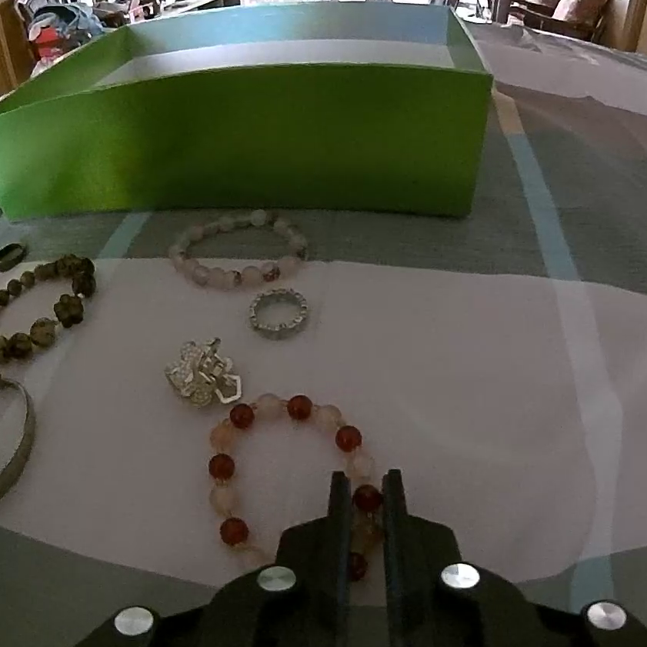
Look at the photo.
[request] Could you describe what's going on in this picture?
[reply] Several pieces of jewelry, including beaded bracelets, are spread out on a striped tablecloth in front of an open green box. A dark gripper reaches in from the bottom edge, and a cluttered room is partly visible in the background.
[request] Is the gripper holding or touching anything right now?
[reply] It's at a beaded bracelet, possibly gripping it
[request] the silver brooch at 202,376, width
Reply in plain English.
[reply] Edge to edge, the silver brooch at 202,376 spans 0.9 inches.
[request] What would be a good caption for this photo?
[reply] A gripper reaches toward jewelry laid out on a tablecloth beside a green box.
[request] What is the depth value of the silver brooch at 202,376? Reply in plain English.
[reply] The silver brooch at 202,376 sits 5.9 inches from the camera.
